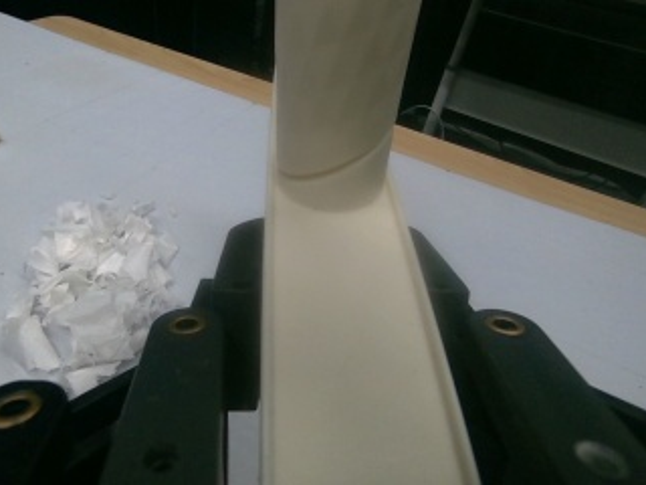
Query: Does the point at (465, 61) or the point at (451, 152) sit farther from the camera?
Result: The point at (465, 61).
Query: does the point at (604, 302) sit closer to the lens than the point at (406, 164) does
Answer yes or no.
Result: Yes.
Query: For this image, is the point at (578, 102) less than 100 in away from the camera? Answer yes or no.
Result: Yes.
